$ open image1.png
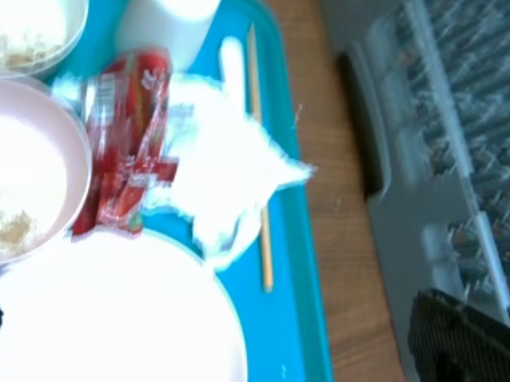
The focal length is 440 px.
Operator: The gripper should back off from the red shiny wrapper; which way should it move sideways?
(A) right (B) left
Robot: (A)
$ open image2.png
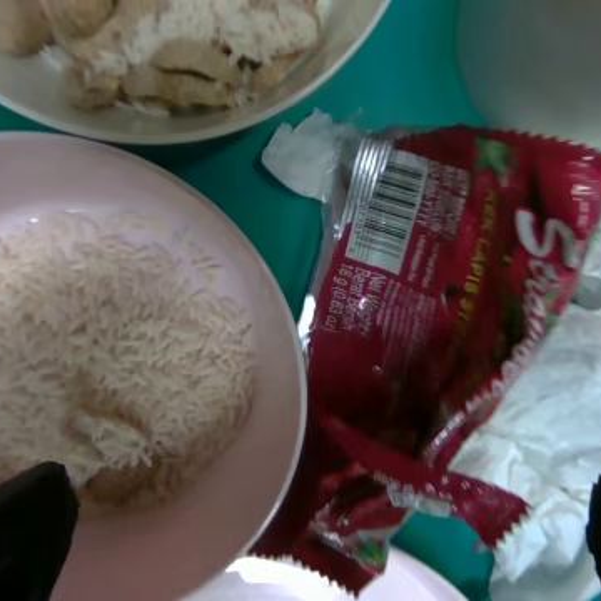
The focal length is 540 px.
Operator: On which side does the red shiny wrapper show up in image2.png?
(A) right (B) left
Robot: (A)
